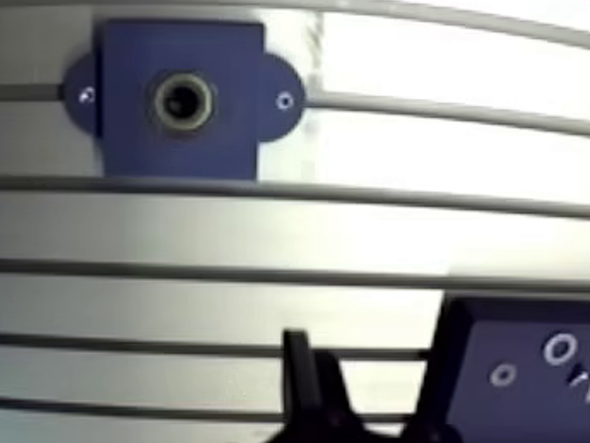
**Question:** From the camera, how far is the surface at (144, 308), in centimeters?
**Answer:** About 36.4 cm from the camera.

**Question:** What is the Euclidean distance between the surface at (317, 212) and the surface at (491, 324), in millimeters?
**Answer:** Around 128 mm.

